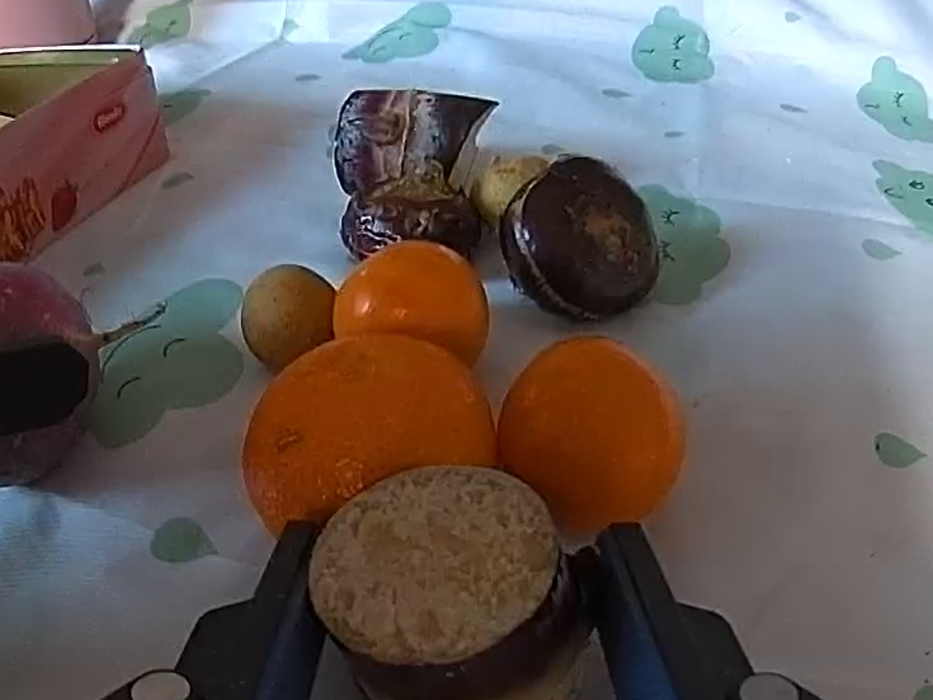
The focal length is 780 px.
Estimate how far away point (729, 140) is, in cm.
29.7
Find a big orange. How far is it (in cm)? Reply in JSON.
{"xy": [366, 431], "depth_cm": 12.8}
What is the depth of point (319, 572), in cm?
10.3
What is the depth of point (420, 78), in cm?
36.1
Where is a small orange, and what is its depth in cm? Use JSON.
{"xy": [410, 300], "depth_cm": 16.5}
